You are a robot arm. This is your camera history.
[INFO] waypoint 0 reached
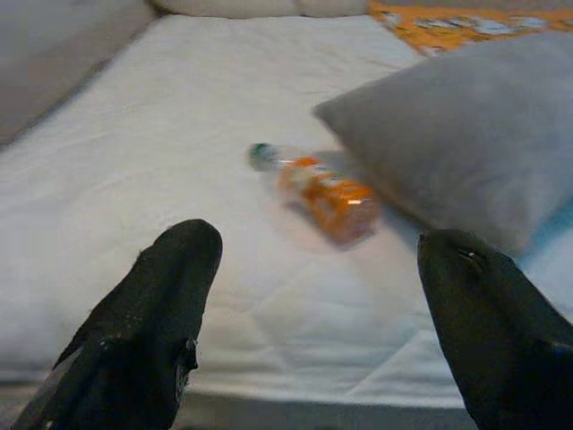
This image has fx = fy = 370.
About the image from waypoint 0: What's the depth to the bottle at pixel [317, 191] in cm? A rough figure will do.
34
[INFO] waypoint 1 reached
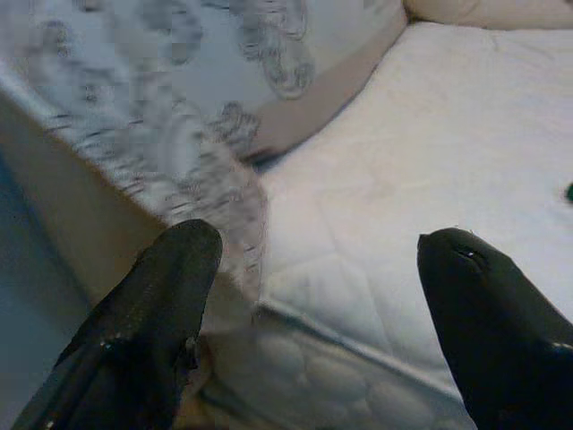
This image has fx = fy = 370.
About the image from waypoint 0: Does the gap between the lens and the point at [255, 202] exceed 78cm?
no
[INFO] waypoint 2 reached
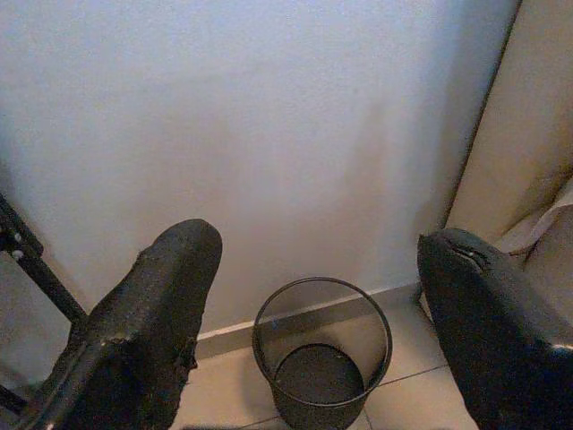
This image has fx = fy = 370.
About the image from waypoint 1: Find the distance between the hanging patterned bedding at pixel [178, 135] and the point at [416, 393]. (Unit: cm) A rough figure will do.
31
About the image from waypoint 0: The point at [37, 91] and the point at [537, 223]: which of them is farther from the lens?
point at [37, 91]
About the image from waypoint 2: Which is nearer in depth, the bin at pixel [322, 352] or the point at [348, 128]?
point at [348, 128]
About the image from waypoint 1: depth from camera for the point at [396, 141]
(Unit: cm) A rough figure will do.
52
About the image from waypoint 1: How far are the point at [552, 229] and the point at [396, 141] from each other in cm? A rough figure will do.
23
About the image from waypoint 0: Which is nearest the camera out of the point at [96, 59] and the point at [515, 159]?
point at [515, 159]
